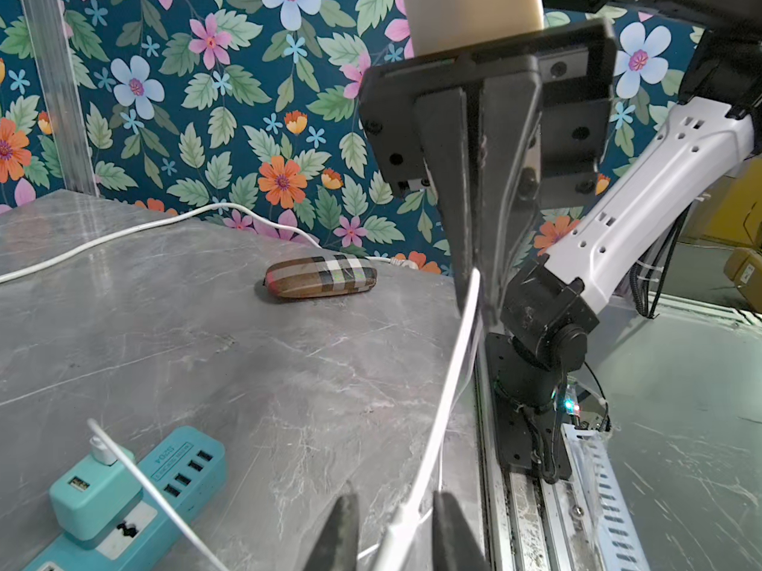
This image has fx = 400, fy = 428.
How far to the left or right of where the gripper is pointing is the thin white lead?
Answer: I'd say 6.4 in to the left.
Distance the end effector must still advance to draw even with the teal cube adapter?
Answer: 3.9 in in the pointing direction.
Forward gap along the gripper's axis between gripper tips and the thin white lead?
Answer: Approx. 4.8 in.
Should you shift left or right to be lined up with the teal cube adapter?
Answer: Left, no doubt.
